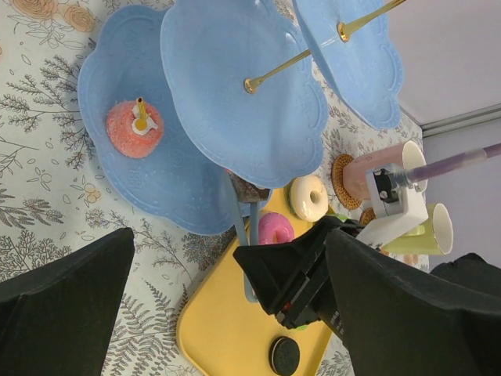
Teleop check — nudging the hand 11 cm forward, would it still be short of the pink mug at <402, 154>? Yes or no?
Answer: Yes
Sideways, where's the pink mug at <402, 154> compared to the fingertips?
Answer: 9.5 in to the right, more or less.
